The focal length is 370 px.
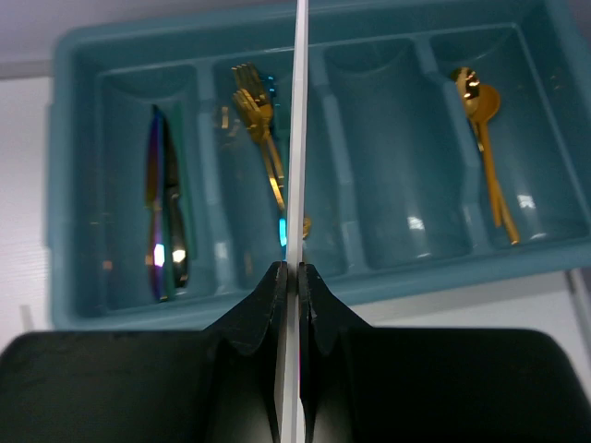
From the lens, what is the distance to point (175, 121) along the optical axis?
1.360 ft

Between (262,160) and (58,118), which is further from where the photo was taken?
(262,160)

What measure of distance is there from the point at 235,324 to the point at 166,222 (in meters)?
0.321

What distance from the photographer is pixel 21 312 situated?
0.366m

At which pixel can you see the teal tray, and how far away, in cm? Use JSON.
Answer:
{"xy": [74, 55], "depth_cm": 34.4}

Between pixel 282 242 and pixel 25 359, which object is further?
pixel 282 242

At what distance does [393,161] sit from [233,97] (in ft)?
0.629

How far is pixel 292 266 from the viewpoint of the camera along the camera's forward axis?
14.3cm

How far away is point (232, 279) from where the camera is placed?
0.326 m

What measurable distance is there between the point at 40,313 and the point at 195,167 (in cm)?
21.7

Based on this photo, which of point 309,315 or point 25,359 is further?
point 309,315

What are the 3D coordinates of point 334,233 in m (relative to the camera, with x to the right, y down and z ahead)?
(0.042, 0.014, 0.362)

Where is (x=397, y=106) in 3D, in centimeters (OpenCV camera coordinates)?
(12.1, -13.0, 41.6)

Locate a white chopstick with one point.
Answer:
(299, 138)

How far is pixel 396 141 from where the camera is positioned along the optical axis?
410mm

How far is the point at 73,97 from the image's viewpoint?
334 millimetres

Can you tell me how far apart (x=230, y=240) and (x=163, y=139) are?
0.156 m

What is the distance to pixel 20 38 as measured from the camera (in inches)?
16.39

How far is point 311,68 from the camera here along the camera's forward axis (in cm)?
38.3
